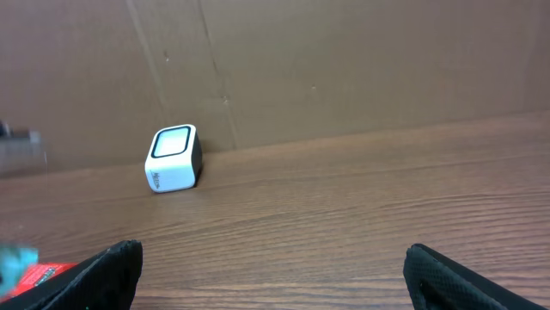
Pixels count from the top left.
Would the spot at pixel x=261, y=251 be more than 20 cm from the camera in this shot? yes
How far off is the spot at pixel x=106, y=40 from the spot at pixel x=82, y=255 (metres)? Estimated: 0.429 m.
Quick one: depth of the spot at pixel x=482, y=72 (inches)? I'd estimate 20.8 in.
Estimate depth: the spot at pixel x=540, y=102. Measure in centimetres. It's 54.1 cm away.
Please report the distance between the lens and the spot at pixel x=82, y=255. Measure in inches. 15.9 in, roughly.
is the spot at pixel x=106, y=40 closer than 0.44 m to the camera no
